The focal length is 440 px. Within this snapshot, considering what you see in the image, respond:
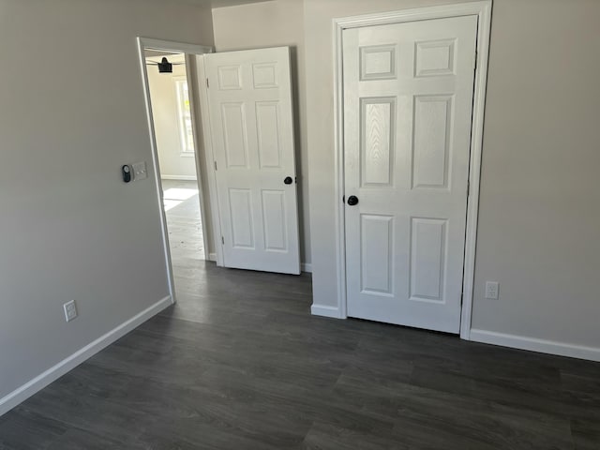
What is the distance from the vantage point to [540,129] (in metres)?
2.49

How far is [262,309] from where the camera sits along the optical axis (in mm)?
3520

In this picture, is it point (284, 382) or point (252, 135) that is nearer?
point (284, 382)

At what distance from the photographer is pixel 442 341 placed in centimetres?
296

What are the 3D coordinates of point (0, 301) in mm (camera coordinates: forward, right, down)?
(2375, -1628, 415)

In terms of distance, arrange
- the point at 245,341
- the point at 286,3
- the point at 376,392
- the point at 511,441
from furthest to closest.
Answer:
the point at 286,3 > the point at 245,341 > the point at 376,392 > the point at 511,441

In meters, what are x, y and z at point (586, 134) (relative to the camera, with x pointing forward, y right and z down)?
(2.41, 1.58, -0.50)

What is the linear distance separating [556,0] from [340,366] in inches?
93.6

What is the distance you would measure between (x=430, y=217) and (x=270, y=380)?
1.45 metres

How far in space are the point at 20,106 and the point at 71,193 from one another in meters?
0.57

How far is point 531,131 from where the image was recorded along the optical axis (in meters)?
2.51

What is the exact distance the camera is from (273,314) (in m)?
3.43

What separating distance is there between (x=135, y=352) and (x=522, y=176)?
2.73m

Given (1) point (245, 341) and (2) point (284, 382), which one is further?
(1) point (245, 341)

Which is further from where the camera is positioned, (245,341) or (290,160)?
(290,160)

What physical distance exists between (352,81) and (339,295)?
5.02 feet

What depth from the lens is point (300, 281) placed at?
13.3ft

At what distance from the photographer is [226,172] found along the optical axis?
4.18 m

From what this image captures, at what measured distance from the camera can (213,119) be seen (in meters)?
4.07

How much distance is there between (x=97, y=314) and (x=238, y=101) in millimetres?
2133

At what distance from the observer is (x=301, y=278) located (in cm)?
412

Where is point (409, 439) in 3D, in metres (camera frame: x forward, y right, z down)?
(2.11, 0.53, 1.04)

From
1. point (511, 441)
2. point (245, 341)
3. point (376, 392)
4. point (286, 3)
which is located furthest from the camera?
point (286, 3)
